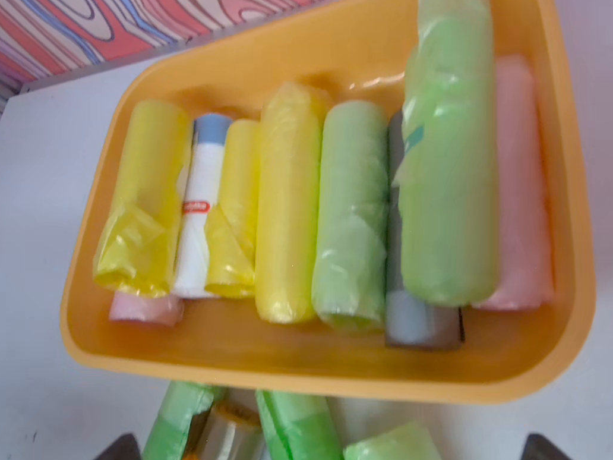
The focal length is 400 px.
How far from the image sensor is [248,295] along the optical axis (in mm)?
325

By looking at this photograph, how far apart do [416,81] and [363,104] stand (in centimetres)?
6.7

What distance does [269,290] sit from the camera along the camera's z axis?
0.27 metres

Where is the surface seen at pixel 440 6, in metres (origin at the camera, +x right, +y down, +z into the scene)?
(0.077, -0.118, 0.223)

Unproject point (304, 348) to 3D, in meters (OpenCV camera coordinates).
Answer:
(-0.001, 0.080, 0.290)

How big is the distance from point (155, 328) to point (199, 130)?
16.3 centimetres

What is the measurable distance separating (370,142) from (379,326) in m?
0.12

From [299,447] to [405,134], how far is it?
0.18m

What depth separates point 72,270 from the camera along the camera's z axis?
33.0 centimetres

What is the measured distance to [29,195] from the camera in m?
0.54

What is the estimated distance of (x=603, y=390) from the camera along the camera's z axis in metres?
0.21

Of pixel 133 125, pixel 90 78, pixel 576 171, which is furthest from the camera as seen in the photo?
pixel 90 78

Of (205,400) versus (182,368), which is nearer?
(182,368)

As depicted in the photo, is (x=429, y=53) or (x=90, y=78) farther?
(x=90, y=78)

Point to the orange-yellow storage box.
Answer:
[209,361]

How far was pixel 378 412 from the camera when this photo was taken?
10.19 inches

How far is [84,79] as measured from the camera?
576 millimetres

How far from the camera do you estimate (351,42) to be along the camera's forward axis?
0.31m
